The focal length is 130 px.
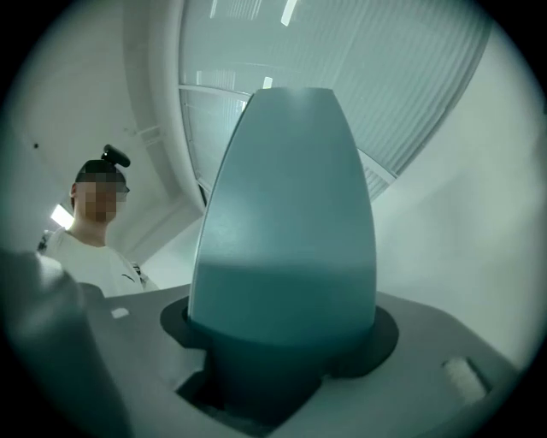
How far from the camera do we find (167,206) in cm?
239.5

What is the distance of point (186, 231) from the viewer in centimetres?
224.6

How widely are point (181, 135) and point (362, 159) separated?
5.362ft

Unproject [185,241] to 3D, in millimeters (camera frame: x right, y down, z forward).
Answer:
(-1679, 449, 2094)

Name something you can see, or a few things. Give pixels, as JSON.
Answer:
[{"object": "folder", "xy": [286, 215]}]

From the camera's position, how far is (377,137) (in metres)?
0.322

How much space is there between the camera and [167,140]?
1.397 metres

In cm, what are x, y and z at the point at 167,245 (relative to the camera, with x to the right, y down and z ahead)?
(-198.2, 50.9, 195.2)

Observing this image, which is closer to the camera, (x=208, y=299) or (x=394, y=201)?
(x=208, y=299)

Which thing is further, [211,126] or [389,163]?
[211,126]

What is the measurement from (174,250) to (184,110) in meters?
2.146

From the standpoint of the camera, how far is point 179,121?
942 mm

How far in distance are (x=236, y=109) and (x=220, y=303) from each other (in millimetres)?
840

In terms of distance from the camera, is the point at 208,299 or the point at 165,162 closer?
the point at 208,299

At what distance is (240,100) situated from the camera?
517 millimetres

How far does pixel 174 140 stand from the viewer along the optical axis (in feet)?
4.080

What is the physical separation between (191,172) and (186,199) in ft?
4.713

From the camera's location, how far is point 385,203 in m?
0.340
